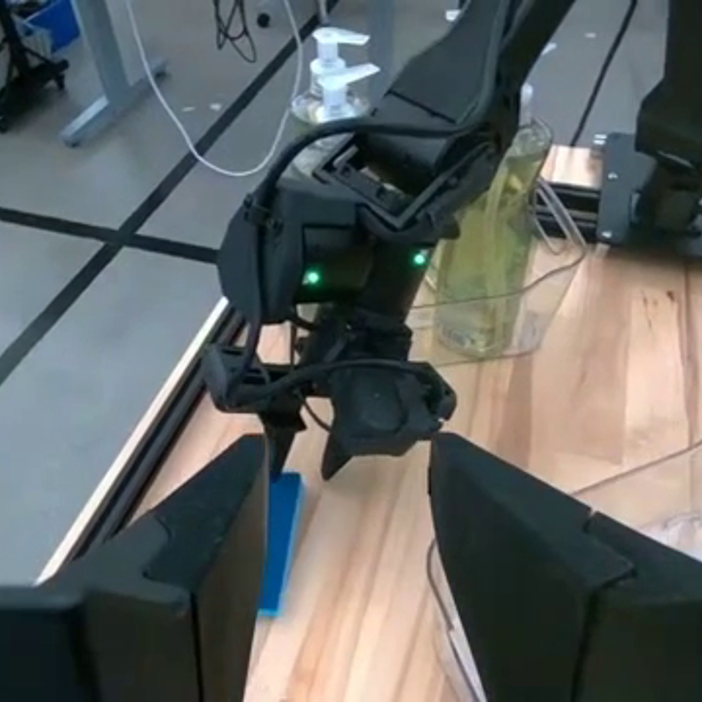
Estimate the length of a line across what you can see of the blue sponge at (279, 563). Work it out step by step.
Physical span ≈ 10.2 cm
Endpoints: (275, 614), (288, 472)
Apparent span = √((288 − 275)² + (614 − 472)²) = 143 px
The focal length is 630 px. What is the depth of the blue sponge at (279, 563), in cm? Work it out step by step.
Depth = focal length × physical span / apparent span = 630 × 10.2 / 143 = 44.9 cm
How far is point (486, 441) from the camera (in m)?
0.50
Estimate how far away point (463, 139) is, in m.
0.34
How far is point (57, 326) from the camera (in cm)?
186.3
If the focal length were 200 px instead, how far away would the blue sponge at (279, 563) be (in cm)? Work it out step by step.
Depth = focal length × physical span / apparent span = 200 × 10.2 / 143 = 14.3 cm
